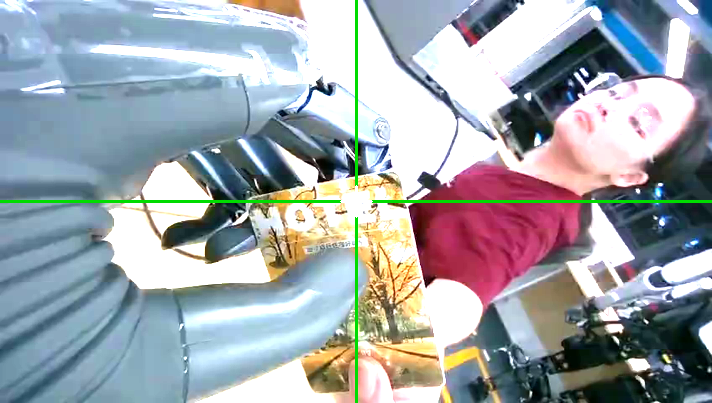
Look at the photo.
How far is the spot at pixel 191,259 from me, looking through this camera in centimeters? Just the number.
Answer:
36.9
